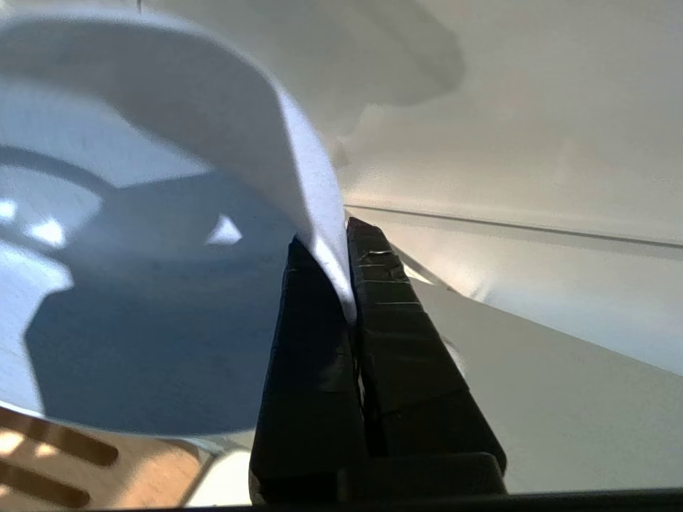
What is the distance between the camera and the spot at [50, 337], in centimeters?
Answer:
Around 16.0 cm.
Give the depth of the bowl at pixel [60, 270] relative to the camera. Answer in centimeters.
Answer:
17.2 cm, roughly.
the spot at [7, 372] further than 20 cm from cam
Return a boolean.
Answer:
False
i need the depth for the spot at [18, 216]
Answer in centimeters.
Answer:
The depth is 16.0 cm.
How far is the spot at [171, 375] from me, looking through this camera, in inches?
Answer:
6.9 in from the camera.
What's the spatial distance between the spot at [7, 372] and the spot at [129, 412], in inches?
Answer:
It's about 1.7 in.
